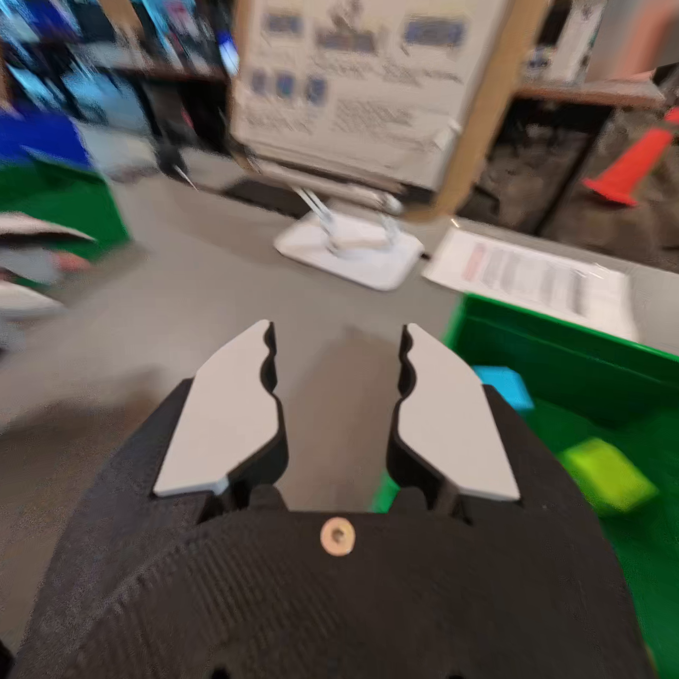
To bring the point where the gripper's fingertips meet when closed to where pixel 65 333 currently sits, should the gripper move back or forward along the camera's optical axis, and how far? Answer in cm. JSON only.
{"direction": "forward", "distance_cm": 22.1}

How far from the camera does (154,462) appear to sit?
6.6 cm

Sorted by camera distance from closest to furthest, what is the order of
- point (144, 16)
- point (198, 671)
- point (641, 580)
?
point (198, 671), point (641, 580), point (144, 16)

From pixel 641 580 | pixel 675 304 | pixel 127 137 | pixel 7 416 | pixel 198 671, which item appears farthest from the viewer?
pixel 127 137

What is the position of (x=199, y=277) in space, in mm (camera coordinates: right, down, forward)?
(-219, -97, 445)

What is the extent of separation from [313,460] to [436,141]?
33.8cm

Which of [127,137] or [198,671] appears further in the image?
[127,137]

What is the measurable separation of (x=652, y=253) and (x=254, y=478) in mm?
2648

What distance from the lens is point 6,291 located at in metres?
0.192

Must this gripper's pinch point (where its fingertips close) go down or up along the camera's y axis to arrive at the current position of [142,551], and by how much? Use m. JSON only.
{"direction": "down", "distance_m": 0.045}

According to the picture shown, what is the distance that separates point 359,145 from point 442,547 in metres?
0.368

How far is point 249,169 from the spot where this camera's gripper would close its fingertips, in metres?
0.371

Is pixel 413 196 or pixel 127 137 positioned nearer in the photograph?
pixel 413 196

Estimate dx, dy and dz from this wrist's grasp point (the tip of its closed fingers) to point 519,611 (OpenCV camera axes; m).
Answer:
(0.027, 0.048, -0.103)

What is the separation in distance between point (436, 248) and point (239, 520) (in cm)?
53.5

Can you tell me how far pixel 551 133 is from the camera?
3272 mm

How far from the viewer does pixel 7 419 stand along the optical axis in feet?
0.959

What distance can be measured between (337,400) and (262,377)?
0.750 feet

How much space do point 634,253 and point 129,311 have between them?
2.564 meters

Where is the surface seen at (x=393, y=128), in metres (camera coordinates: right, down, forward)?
(0.057, -0.221, 0.299)

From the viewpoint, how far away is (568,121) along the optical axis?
1248mm

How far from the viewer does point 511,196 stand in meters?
2.268

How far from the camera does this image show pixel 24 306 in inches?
7.70

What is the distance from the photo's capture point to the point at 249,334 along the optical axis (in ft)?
0.377

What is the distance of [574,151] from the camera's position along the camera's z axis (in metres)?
2.988

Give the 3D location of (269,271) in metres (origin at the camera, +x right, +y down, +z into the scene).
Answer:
(-0.113, -0.109, 0.459)

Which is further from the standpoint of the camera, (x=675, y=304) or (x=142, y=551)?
(x=675, y=304)
